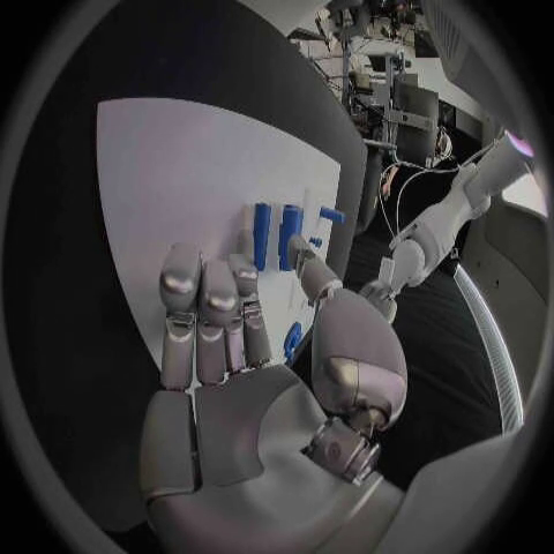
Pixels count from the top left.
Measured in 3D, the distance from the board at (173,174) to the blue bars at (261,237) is 93 mm.
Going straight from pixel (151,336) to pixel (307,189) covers 241 mm.
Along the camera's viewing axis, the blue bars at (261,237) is 155 mm out.
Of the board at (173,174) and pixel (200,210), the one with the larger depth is pixel (200,210).
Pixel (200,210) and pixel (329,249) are 364 mm apart.
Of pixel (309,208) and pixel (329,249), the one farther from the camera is pixel (329,249).
